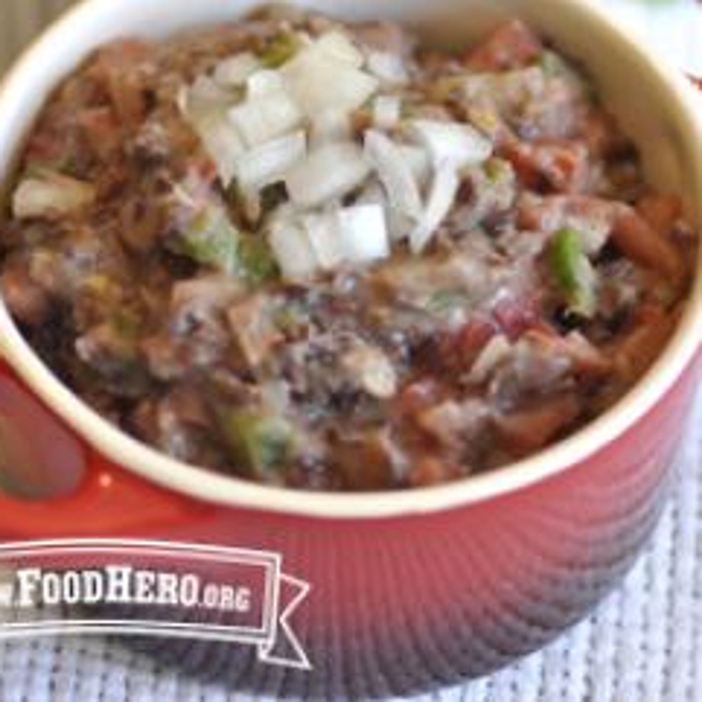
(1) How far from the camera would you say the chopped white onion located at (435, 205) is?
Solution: 412 millimeters.
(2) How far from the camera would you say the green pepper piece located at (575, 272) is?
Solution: 411 millimeters.
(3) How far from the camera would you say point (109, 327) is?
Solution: 406 millimeters.
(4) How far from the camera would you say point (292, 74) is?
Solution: 428 millimeters.
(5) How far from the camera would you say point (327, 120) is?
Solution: 420 millimeters.
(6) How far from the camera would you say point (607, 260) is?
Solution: 420 millimeters.
